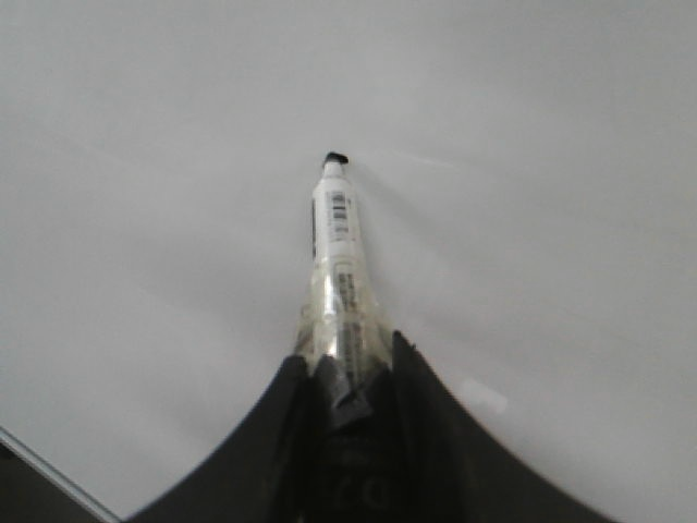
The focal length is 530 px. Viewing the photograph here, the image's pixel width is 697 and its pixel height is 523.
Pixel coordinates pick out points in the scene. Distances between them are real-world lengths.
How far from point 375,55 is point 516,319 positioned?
4.80 inches

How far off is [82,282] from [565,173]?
25.2 cm

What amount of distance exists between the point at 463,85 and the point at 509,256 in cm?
7.0

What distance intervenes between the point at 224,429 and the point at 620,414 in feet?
0.611

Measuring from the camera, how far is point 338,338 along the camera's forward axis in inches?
4.53

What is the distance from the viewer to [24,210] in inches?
11.76

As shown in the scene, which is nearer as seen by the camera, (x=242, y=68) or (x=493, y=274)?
(x=493, y=274)

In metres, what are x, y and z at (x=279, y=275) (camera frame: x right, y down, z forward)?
(-0.033, 0.011, 0.239)

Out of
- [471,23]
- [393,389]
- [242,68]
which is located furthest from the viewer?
[242,68]

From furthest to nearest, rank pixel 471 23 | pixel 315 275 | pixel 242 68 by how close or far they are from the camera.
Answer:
pixel 242 68 > pixel 471 23 > pixel 315 275

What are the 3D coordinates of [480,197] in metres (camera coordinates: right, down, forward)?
(0.050, -0.021, 0.210)

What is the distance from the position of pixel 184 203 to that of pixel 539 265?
0.161m

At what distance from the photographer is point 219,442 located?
0.285 meters

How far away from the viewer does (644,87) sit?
191 mm

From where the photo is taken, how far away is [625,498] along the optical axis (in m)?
0.192

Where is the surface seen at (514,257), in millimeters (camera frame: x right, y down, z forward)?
(63, 3, 207)

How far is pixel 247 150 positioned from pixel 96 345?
157 millimetres

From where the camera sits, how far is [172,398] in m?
0.291

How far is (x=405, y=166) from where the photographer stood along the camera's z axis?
21.9cm

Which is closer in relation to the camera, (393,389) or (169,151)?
(393,389)

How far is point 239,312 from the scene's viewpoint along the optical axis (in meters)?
0.247

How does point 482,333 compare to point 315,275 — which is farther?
point 482,333

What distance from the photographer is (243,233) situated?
0.244m
